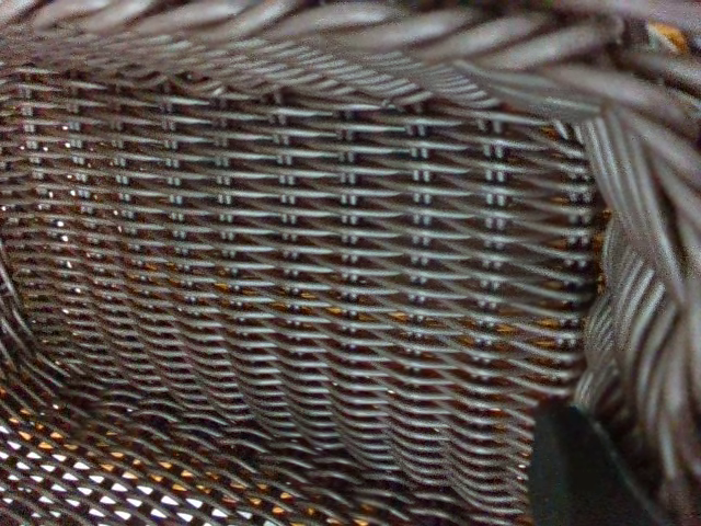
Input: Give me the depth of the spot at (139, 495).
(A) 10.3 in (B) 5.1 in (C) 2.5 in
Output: (A) 10.3 in
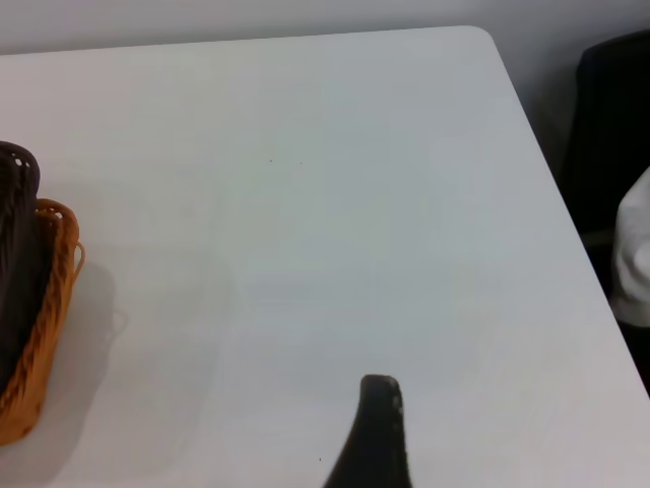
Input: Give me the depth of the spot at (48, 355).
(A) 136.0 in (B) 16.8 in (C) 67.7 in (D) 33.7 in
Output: (B) 16.8 in
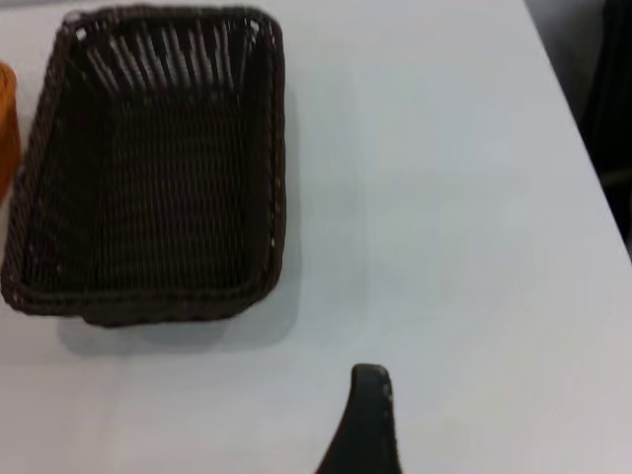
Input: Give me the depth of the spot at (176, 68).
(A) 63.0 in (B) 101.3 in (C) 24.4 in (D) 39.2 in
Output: (C) 24.4 in
